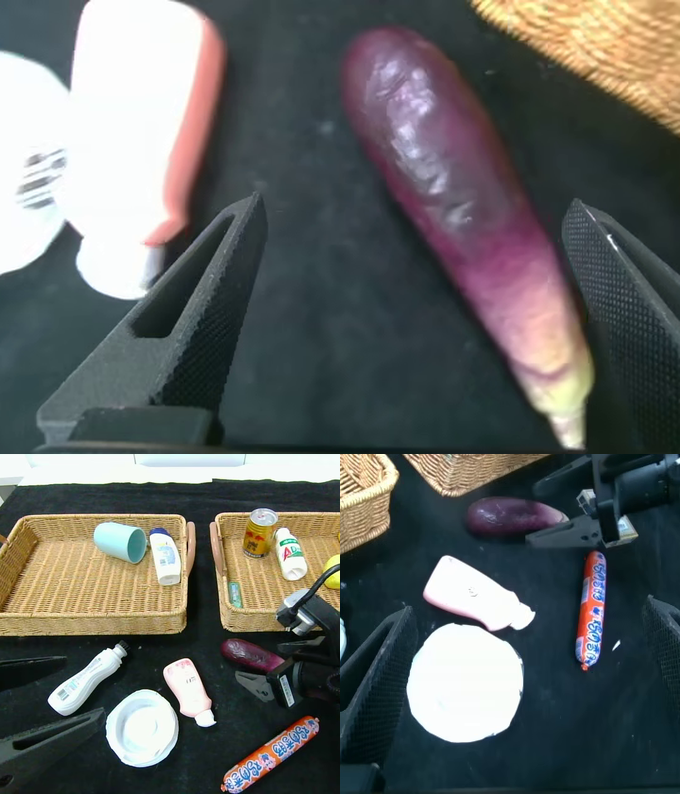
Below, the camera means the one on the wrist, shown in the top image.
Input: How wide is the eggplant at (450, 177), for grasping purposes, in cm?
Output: 3.4
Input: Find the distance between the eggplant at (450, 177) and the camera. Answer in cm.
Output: 12.8
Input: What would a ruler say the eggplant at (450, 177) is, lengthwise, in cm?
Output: 14.9
